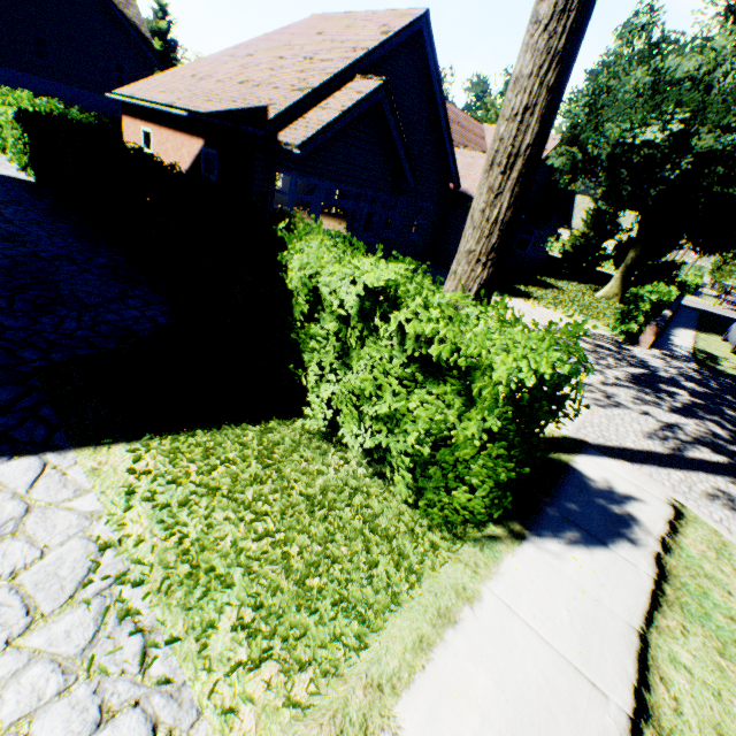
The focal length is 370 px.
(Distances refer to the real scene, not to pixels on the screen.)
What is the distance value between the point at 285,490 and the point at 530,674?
2.52m

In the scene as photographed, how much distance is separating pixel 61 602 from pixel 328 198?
25.8 meters

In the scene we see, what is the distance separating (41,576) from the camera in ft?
8.66

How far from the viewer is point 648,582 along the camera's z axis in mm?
3801

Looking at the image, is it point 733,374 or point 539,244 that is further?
point 539,244

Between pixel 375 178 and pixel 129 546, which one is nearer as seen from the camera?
pixel 129 546

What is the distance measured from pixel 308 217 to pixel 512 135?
20.3 meters

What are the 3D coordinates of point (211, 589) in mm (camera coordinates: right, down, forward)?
(-1206, 1701, 2828)

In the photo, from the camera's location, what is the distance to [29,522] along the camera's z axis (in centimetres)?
295

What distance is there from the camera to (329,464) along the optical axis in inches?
168

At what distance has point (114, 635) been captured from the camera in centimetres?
245

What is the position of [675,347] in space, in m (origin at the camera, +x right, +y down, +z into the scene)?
(11.93, -0.78, 14.27)

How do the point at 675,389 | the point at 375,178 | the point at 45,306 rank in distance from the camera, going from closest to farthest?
the point at 45,306 < the point at 675,389 < the point at 375,178

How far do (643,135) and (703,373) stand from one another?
1003cm

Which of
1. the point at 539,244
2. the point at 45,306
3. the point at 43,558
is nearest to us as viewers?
the point at 43,558

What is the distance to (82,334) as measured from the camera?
215 inches

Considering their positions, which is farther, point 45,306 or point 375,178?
point 375,178

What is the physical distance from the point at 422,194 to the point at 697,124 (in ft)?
37.5

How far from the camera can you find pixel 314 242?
4312mm

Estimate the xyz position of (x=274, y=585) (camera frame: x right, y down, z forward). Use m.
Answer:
(-0.74, 1.73, 2.92)

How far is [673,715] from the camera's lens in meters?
2.75

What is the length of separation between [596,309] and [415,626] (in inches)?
729

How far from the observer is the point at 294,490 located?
152 inches
